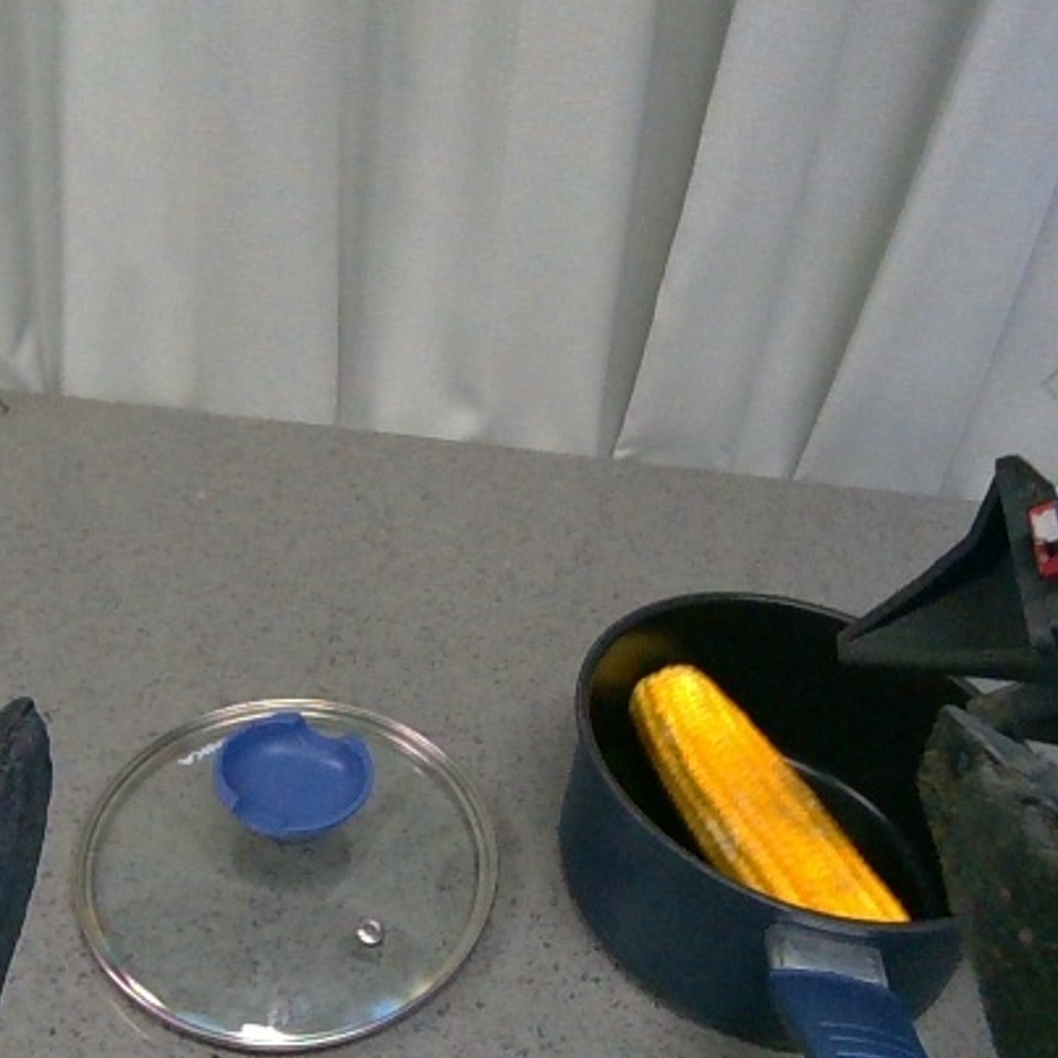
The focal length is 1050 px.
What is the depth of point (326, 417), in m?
0.74
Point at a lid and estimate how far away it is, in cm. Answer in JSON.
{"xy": [252, 938], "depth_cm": 39.1}
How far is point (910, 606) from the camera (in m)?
0.33
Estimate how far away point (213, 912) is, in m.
0.40
